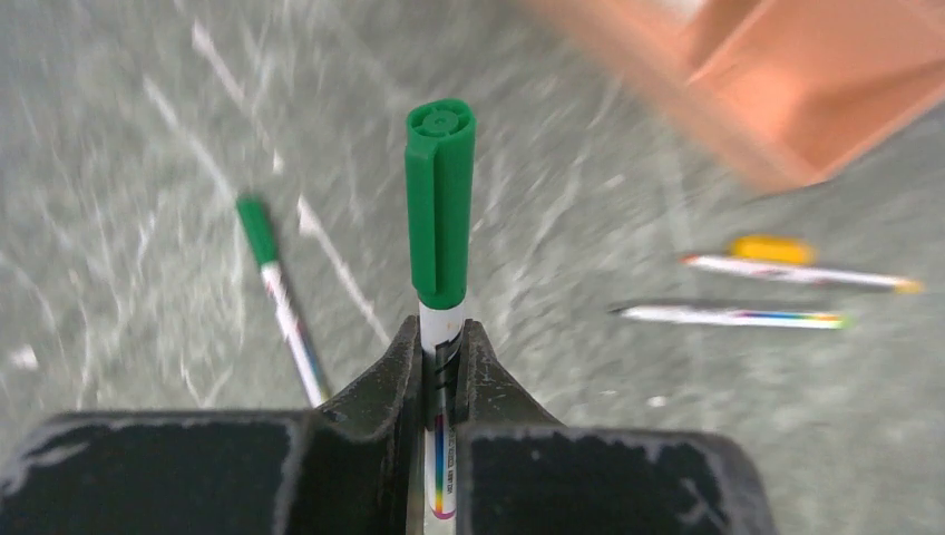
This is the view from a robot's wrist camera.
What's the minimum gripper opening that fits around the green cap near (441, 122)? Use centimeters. Approximately 1.1 centimetres.
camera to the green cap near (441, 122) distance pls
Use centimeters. Approximately 7.8 centimetres.
